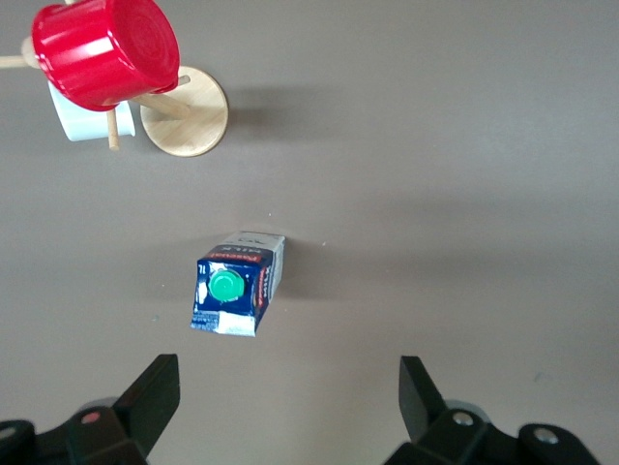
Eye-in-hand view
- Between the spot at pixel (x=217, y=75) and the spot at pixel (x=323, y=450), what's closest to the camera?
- The spot at pixel (x=217, y=75).
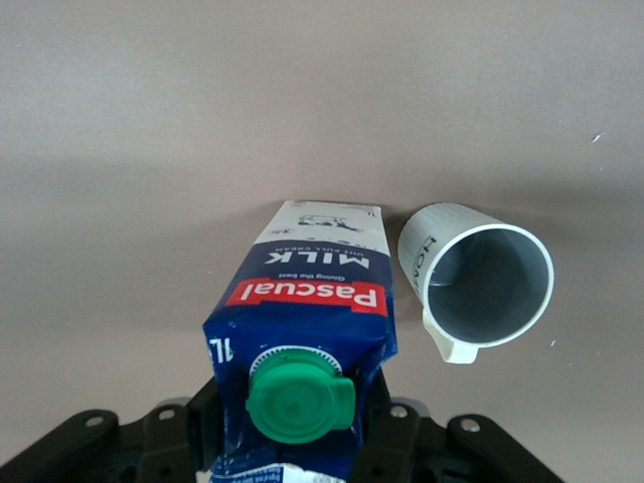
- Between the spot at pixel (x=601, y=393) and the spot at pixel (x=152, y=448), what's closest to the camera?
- The spot at pixel (x=152, y=448).
